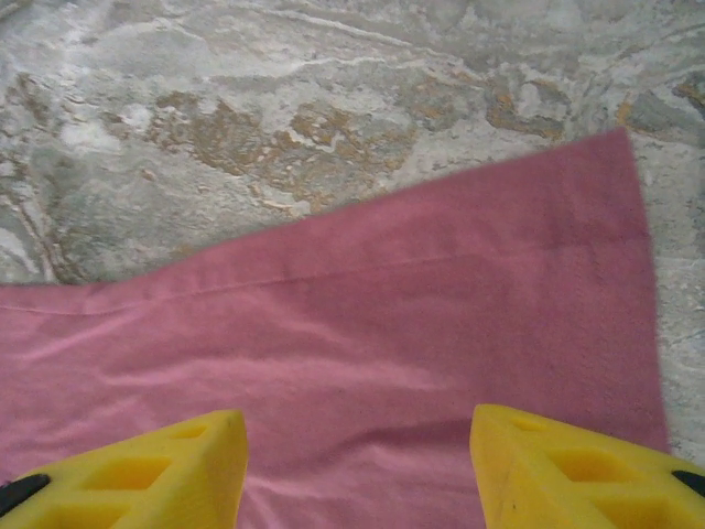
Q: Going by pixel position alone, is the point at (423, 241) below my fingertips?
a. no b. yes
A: a.
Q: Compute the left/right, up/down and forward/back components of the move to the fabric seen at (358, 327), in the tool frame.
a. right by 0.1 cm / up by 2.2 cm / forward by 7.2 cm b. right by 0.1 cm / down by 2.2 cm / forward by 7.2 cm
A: b.
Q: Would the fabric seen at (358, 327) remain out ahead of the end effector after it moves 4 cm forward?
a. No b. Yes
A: b.
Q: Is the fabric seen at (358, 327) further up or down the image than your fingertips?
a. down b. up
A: b.
